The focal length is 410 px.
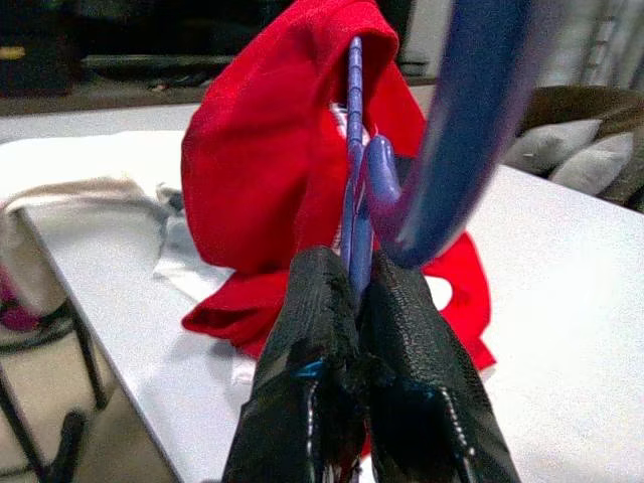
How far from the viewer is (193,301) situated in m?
0.34

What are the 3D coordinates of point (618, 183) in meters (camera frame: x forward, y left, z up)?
(1.186, -0.863, 0.164)

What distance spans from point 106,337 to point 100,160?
0.34 metres

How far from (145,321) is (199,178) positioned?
0.538 ft

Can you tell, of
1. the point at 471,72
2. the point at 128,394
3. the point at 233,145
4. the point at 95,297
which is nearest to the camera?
the point at 471,72

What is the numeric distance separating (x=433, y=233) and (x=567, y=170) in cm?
144.0

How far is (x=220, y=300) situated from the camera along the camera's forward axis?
0.854 feet

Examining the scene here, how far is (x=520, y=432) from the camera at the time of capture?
0.27 m

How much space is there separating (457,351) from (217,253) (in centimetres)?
19.5

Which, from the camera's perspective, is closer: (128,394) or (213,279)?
(128,394)

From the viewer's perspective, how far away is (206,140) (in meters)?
0.21

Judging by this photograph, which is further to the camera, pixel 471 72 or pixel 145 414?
pixel 145 414

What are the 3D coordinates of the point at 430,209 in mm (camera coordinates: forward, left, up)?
(64, -17, 5)

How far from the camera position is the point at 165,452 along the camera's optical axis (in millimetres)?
242

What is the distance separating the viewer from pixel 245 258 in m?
0.24

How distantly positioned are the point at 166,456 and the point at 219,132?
19.0 centimetres

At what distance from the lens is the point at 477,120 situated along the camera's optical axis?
0.06 m

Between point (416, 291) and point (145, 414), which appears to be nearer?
point (416, 291)

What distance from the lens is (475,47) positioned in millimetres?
60

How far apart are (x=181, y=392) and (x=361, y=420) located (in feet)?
0.81

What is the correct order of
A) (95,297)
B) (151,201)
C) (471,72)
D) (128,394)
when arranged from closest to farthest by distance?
(471,72) → (128,394) → (95,297) → (151,201)

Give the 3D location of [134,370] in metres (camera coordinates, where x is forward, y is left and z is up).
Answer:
(0.289, 0.133, -0.093)

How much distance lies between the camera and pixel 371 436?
0.217 feet
